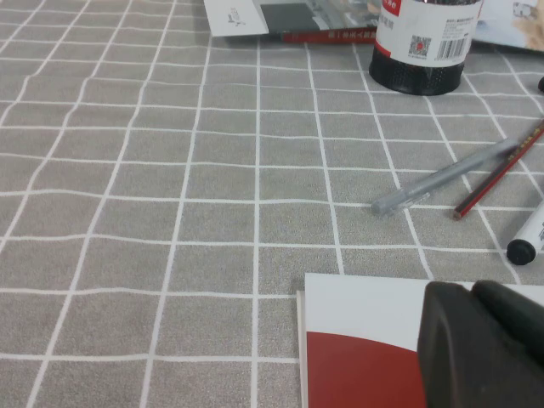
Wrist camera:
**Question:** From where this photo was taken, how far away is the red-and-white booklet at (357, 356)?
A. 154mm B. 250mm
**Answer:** B

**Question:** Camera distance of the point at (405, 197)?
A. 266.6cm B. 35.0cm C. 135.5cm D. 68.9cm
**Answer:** B

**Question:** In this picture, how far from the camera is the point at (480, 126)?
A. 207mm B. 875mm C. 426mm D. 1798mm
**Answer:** C

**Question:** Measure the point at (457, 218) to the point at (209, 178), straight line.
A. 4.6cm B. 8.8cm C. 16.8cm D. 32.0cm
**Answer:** C

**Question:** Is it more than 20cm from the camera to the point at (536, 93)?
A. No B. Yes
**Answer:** B

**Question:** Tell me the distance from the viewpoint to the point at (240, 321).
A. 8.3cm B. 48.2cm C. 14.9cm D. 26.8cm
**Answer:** D

